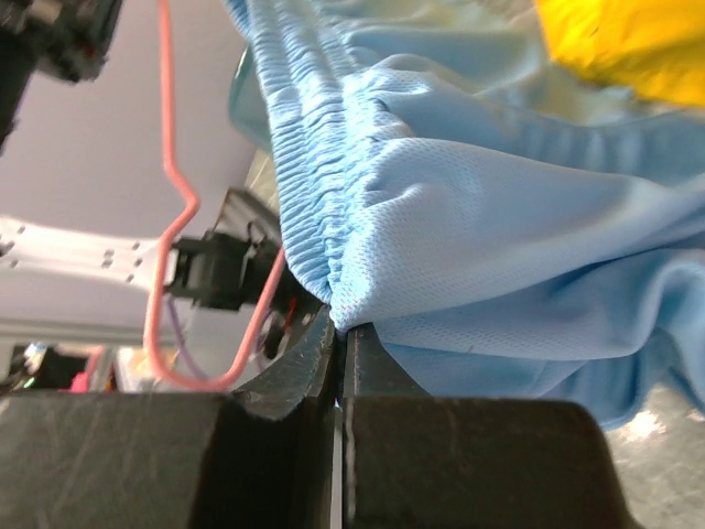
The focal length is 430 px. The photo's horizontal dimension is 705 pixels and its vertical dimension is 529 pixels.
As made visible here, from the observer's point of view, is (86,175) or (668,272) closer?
(668,272)

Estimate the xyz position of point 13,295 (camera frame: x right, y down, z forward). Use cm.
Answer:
(-51.8, 5.0, 63.7)

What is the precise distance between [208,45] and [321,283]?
671mm

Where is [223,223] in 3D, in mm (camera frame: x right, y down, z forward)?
(-251, -71, 784)

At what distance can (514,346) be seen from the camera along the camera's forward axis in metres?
0.144

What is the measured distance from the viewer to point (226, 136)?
28.93 inches

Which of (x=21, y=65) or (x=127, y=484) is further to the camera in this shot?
(x=21, y=65)

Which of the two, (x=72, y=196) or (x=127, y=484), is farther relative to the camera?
(x=72, y=196)

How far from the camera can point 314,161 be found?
5.76 inches

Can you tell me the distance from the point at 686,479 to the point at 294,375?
262 mm

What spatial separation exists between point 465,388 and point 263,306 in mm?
418

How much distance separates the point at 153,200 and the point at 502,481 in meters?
0.780

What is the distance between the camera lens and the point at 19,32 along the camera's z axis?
0.185m

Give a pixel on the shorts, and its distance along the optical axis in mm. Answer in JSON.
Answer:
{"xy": [485, 220], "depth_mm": 142}

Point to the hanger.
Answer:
[169,121]

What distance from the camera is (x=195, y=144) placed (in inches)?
28.12

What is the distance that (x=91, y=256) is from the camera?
1.444 feet

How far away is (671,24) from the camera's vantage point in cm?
25.2

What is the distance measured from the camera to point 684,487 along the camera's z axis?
235 mm
